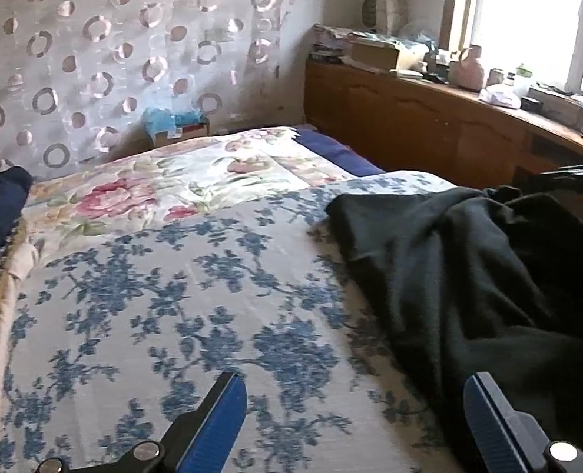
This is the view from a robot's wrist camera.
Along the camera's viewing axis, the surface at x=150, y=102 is 181.4 centimetres out.
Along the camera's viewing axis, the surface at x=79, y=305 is 26.5 centimetres out.
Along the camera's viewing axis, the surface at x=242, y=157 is 125.4 centimetres out.
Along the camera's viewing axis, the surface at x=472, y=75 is 146.0 centimetres out.
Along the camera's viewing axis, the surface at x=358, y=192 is 42.2 centimetres out.
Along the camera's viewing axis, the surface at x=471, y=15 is 154.8 centimetres out.
